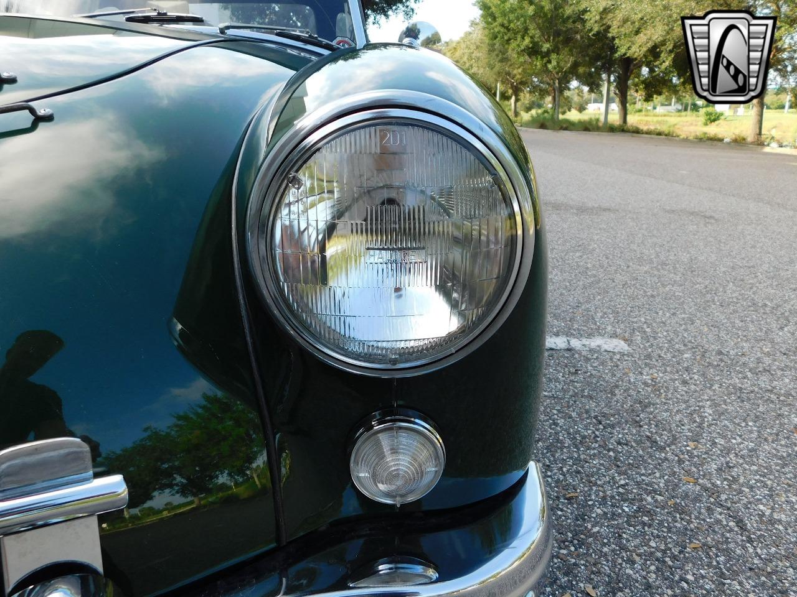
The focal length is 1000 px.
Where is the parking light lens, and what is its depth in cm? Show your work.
Location: (397, 462)
Opposite edges: (352, 475), (443, 448)
Size in the image = √((443 − 352)² + (475 − 448)²) = 95 px
Physical size ≈ 6.6 cm
Depth = focal length × physical size / size in the image = 1000 × 6.6 / 95 = 69.5 cm
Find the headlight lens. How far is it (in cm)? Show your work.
Location: (392, 242)
Opposite edges: (273, 290), (514, 196)
Size in the image = √((514 − 273)² + (290 − 196)²) = 259 px
Physical size ≈ 17.2 cm
Depth = focal length × physical size / size in the image = 1000 × 17.2 / 259 = 66.4 cm
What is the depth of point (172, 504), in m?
0.63
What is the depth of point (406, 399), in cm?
69.0
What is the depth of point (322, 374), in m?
0.68
